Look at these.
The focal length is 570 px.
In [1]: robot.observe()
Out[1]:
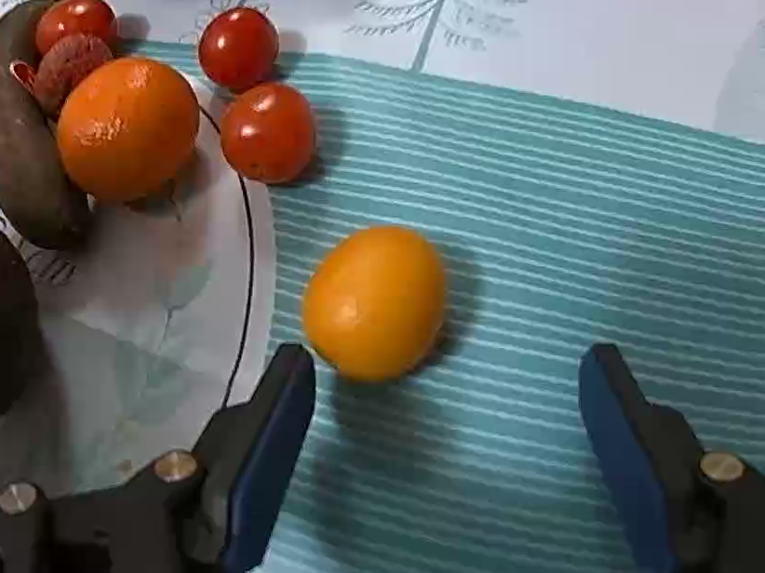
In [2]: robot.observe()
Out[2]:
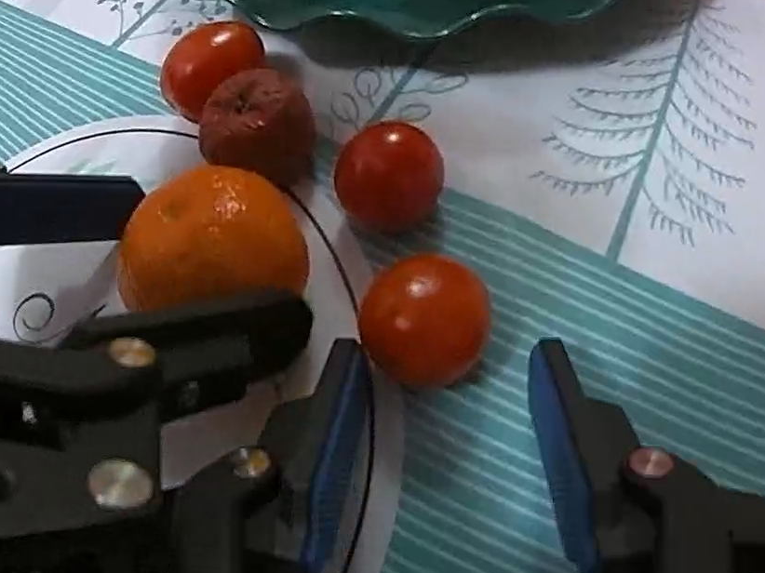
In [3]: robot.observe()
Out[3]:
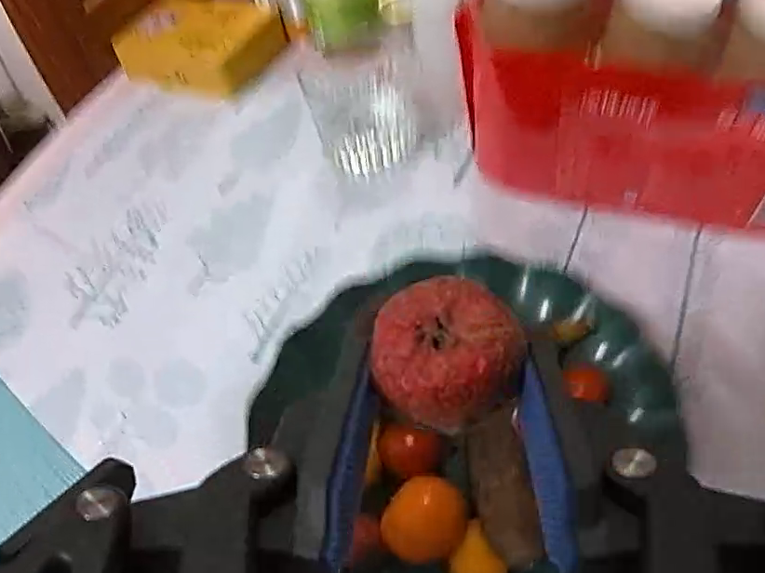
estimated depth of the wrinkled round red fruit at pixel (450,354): 10.4 cm.
